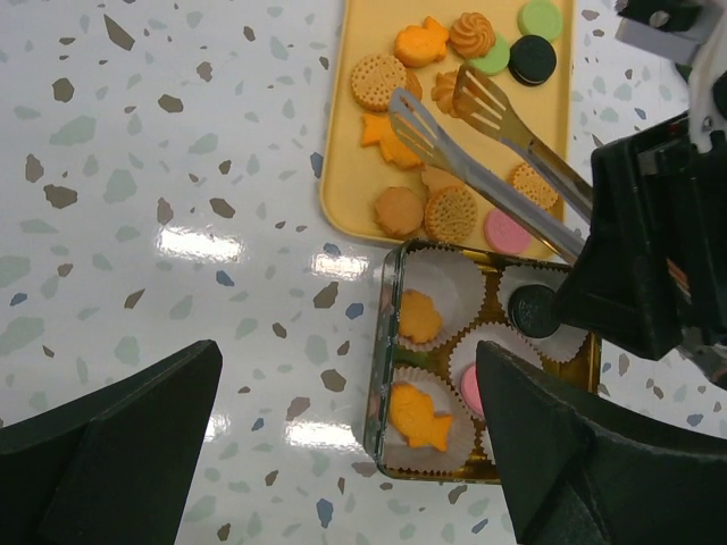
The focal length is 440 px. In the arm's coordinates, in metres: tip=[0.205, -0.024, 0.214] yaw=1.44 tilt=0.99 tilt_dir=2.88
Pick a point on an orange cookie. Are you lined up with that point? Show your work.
Orange cookie: pixel (377, 74)
Spot straight below the gripper: (305, 341)
Offset right in the picture ≈ 0.053 m
Offset up in the picture ≈ 0.220 m
Picture right, in the arm's axes = (cos(yaw), sin(yaw)) = (cos(1.44), sin(1.44)) = (0.130, 0.991)
Picture up, in the arm's axes = (-sin(yaw), cos(yaw)) = (-0.991, 0.130)
Move = offset right · picture right + offset up · picture up = 0.053 · (0.130, 0.991) + 0.220 · (-0.991, 0.130) = (-0.211, 0.081) m
Target = tip + move = (0.205, -0.024) + (-0.211, 0.081) = (-0.006, 0.057) m
Length of the move = √((-0.211)² + 0.081²) = 0.226 m
Lined up (within 0.02 m)? 0.226 ≥ 0.02, so no
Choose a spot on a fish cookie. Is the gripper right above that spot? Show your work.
Fish cookie: pixel (420, 320)
Spot straight below the gripper: (305, 341)
Offset right in the picture ≈ 0.088 m
Offset up in the picture ≈ 0.017 m
Picture right, in the arm's axes = (cos(yaw), sin(yaw)) = (cos(1.44), sin(1.44)) = (0.130, 0.991)
Picture up, in the arm's axes = (-sin(yaw), cos(yaw)) = (-0.991, 0.130)
Move = offset right · picture right + offset up · picture up = 0.088 · (0.130, 0.991) + 0.017 · (-0.991, 0.130) = (-0.005, 0.089) m
Target = tip + move = (0.205, -0.024) + (-0.005, 0.089) = (0.200, 0.065) m
Length of the move = √((-0.005)² + 0.089²) = 0.089 m
Lined up (within 0.02 m)? 0.089 ≥ 0.02, so no
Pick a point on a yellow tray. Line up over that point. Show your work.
Yellow tray: pixel (357, 175)
Spot straight below the gripper: (305, 341)
Offset right in the picture ≈ 0.039 m
Offset up in the picture ≈ 0.137 m
Picture right, in the arm's axes = (cos(yaw), sin(yaw)) = (cos(1.44), sin(1.44)) = (0.130, 0.991)
Picture up, in the arm's axes = (-sin(yaw), cos(yaw)) = (-0.991, 0.130)
Move = offset right · picture right + offset up · picture up = 0.039 · (0.130, 0.991) + 0.137 · (-0.991, 0.130) = (-0.131, 0.056) m
Target = tip + move = (0.205, -0.024) + (-0.131, 0.056) = (0.074, 0.032) m
Length of the move = √((-0.131)² + 0.056²) = 0.142 m
Lined up to begin with (within 0.02 m)? 0.142 ≥ 0.02, so no
